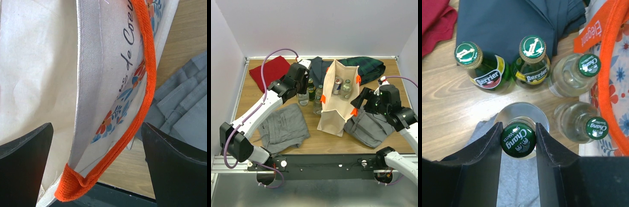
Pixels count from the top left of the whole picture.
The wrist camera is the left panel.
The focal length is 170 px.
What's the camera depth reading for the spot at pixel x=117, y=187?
Approximately 38.9 cm

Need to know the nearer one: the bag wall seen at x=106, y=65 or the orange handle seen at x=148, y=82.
The bag wall

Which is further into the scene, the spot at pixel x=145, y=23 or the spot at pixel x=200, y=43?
The spot at pixel x=200, y=43

